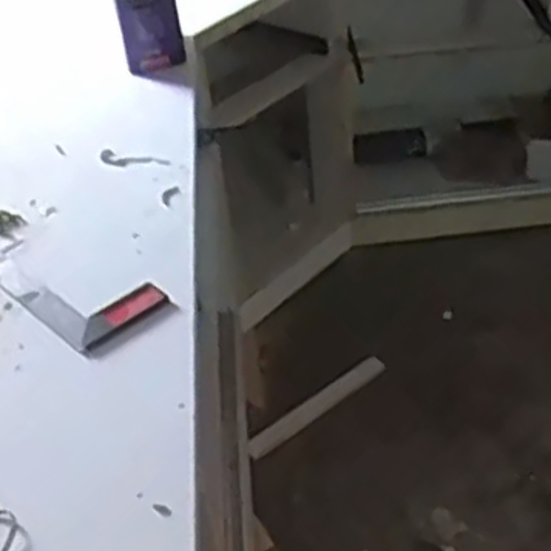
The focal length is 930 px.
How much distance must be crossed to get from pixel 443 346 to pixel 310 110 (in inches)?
27.21

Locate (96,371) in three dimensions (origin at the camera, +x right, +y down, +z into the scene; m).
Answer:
(-0.202, 0.108, 1.054)

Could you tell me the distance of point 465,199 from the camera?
261.1 cm

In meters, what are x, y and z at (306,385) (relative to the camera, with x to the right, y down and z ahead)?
(0.071, 0.253, 2.135)

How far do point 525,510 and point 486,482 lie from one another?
96 mm

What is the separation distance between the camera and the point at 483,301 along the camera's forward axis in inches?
86.54

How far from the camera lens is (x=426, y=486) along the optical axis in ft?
6.020

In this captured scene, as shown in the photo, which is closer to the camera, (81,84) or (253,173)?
(81,84)

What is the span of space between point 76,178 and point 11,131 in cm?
20.5

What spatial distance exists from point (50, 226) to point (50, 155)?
20.6 cm

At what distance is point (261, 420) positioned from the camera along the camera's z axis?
2.052 meters

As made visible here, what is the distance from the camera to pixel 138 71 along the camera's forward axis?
1661 mm

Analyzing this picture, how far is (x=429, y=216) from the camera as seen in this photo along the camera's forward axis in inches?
102.95

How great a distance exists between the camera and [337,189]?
246.5cm

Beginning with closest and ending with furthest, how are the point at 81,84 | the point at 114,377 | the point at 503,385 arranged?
the point at 114,377, the point at 81,84, the point at 503,385

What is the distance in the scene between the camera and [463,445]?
195.6 cm

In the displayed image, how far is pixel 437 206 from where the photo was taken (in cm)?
261.0

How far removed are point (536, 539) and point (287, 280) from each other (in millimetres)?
829

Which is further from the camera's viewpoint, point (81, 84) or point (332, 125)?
point (332, 125)

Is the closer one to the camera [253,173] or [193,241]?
[193,241]

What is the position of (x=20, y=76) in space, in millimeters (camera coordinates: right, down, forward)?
(-456, -356, 1708)

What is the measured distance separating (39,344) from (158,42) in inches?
29.21

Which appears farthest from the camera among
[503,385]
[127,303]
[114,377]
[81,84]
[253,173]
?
[253,173]
